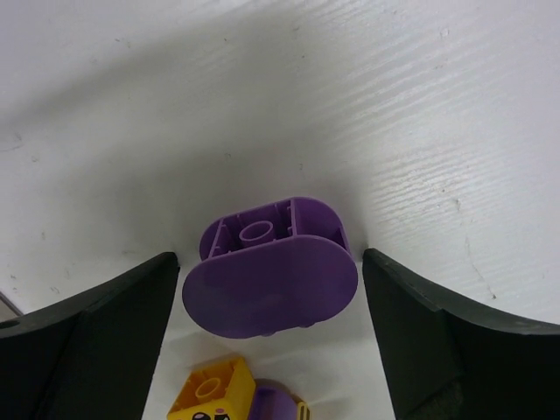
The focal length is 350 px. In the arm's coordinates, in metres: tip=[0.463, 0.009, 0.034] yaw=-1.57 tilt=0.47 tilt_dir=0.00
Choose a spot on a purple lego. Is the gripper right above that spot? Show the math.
Purple lego: at (276, 270)
Going straight down, the gripper lands at: (269, 257)
Offset right in the picture ≈ 0.004 m
Offset up in the picture ≈ 0.013 m, after correcting for the viewing angle (in raw pixels, the point is below the landing spot)
Picture right, in the arm's axes = (cos(yaw), sin(yaw)) = (cos(-1.57), sin(-1.57)) = (0.001, -1.000)
Picture up, in the arm's axes = (-sin(yaw), cos(yaw)) = (1.000, 0.001)
Move = offset right × picture right + offset up × picture up = 0.004 × (0.001, -1.000) + 0.013 × (1.000, 0.001) = (0.013, -0.004) m
Target = tip + move = (0.463, 0.009) + (0.013, -0.004) = (0.476, 0.005) m
Distance to move = √(0.013² + (-0.004)²) = 0.014 m
Lined up (within 0.02 m)? 0.014 < 0.02, so yes
